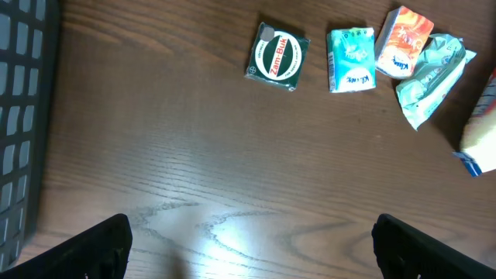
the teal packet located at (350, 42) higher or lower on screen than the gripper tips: Higher.
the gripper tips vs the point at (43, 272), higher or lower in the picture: Higher.
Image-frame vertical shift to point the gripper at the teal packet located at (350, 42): Up.
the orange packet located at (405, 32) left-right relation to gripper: Right.
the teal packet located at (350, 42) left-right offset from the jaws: 0.121 m to the right.
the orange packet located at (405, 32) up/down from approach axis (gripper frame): 0.056 m up.
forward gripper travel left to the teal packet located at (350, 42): 0.250 m.
